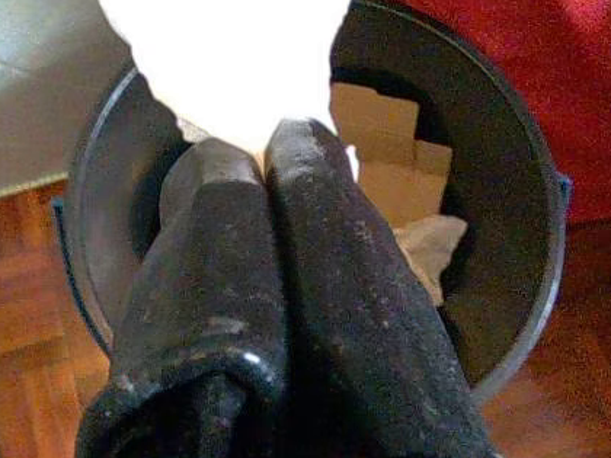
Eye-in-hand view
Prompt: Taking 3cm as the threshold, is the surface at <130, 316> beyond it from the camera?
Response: Yep

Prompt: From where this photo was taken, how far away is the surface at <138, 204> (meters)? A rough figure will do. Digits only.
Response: 0.42

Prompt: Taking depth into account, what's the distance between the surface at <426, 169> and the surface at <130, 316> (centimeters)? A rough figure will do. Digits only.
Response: 38

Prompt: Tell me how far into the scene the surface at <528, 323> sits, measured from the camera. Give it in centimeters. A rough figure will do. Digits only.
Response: 33

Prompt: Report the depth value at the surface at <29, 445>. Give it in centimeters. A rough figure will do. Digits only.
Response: 57

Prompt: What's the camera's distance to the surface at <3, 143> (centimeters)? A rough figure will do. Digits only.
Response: 50

